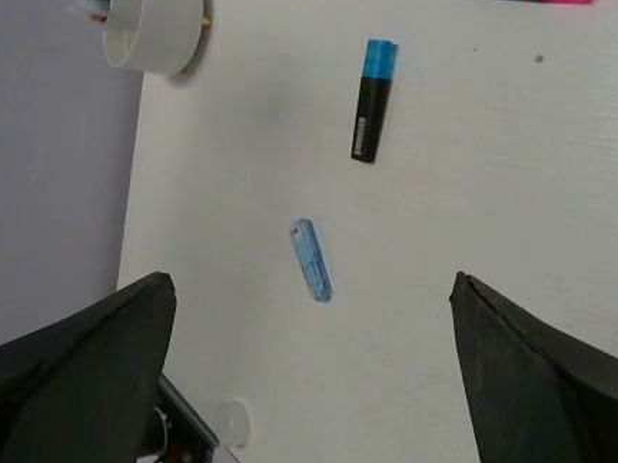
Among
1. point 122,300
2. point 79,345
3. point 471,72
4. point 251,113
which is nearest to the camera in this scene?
point 79,345

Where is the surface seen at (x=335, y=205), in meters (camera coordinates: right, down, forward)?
(0.026, -0.025, 0.537)

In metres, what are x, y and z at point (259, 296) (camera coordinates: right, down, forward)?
(-0.055, 0.073, 0.639)

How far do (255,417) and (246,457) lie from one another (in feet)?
0.17

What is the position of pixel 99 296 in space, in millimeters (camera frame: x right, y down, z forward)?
(-375, 116, 1023)

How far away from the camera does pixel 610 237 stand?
0.33 meters

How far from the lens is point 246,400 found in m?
0.66

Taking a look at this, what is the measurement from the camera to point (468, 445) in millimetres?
412

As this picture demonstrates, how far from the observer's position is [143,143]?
91.2 cm

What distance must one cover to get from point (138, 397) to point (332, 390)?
430mm

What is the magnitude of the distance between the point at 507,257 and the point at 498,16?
6.89 inches

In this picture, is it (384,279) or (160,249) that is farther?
(160,249)

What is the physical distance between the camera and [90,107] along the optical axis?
928mm

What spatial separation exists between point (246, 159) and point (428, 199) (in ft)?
0.93

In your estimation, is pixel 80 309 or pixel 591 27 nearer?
pixel 591 27

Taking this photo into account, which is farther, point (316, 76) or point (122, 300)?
point (316, 76)

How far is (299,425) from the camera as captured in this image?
0.58 metres

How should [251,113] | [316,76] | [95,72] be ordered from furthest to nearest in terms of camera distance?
[95,72] → [251,113] → [316,76]

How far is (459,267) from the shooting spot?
0.42 meters

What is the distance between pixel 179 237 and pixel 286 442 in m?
0.34

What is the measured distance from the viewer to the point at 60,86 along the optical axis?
0.89 m

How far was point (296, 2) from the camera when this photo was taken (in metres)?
0.59

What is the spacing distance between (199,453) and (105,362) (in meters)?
0.69
